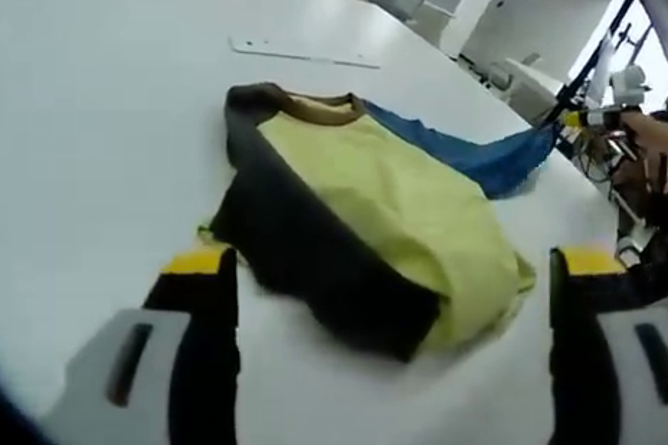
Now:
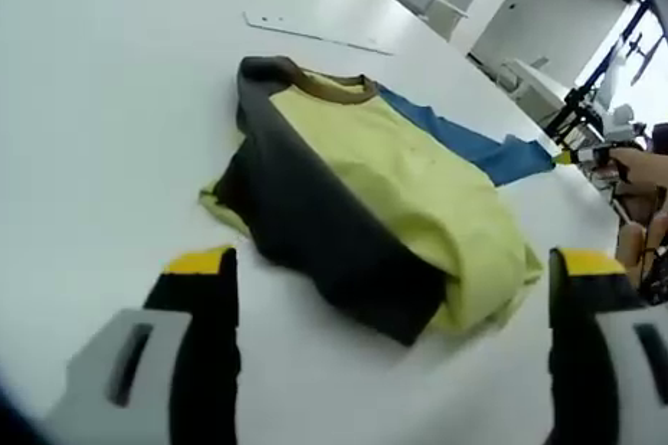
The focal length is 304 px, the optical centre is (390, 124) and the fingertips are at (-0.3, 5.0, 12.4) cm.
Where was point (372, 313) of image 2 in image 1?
[368, 334]
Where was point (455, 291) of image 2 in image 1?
[447, 310]
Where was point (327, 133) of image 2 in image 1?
[316, 159]
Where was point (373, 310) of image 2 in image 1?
[369, 331]
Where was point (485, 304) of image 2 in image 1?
[478, 319]
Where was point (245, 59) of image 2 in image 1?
[232, 89]
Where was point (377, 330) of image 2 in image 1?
[374, 349]
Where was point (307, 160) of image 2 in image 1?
[296, 189]
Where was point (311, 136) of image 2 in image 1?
[300, 163]
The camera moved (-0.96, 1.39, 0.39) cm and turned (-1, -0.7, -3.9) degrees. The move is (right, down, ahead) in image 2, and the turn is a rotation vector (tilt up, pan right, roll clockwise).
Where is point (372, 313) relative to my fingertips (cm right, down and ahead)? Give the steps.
Match in image 1: (368, 334)
Lens distortion: too large to triangulate
Estimated depth ≈ 15.7 cm
Right of the camera ≈ -1.1 cm
Down from the camera ≈ 11.3 cm
From the fingertips = (right, down, depth) - fingertips = (-1.1, 11.3, 15.7) - (-0.3, 5.0, 12.4) = (-0.8, 6.3, 3.3) cm
Would the fingertips close on that exact spot? no
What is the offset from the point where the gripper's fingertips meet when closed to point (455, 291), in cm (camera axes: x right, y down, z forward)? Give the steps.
Match in image 1: (447, 310)
Lens distortion: too large to triangulate
Estimated depth ≈ 15.4 cm
Right of the camera ≈ 3.8 cm
Down from the camera ≈ 9.6 cm
From the fingertips = (right, down, depth) - fingertips = (3.8, 9.6, 15.4) - (-0.3, 5.0, 12.4) = (4.1, 4.6, 3.0) cm
Would the fingertips close on that exact spot? no
